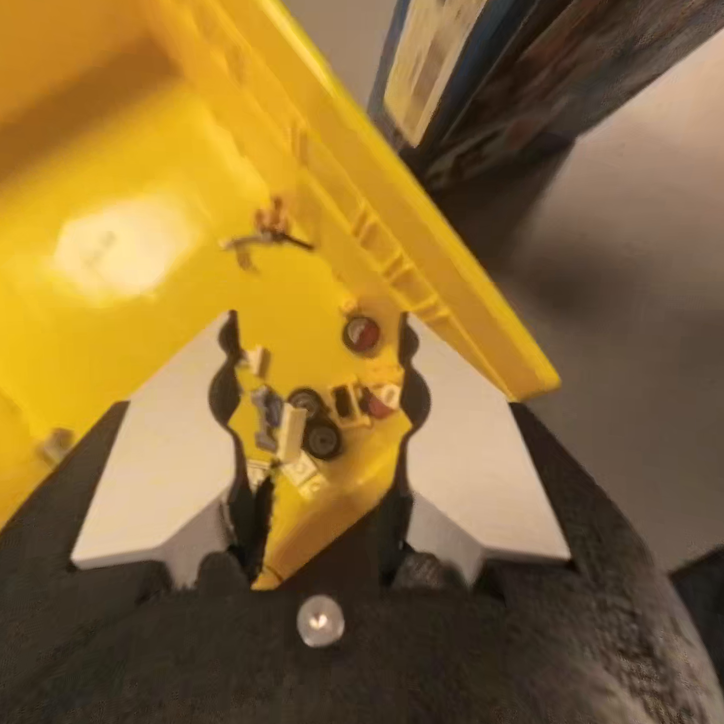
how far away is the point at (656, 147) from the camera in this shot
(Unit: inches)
10.5
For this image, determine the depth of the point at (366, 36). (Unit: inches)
9.3
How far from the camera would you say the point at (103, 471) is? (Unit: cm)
7.0
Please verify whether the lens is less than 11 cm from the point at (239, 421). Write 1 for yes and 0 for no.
0
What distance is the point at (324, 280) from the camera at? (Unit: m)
0.223
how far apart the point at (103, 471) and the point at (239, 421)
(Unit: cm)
14.2
